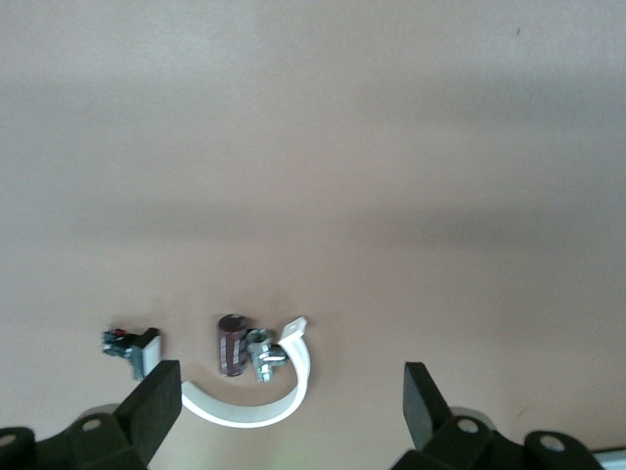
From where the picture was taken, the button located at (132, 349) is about 39.8cm away.
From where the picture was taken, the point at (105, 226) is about 37.1cm away.
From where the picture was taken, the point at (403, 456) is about 8.5cm away.
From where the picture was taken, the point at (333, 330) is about 39.7cm away.
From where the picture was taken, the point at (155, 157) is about 33.6cm away.
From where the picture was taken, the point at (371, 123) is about 30.7cm away.
